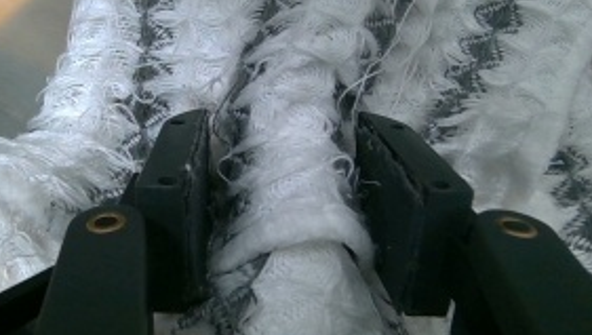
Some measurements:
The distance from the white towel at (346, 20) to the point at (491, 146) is 4.1 centimetres.
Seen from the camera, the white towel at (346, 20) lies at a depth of 10.0 centimetres.
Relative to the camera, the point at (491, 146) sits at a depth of 10.2 centimetres.
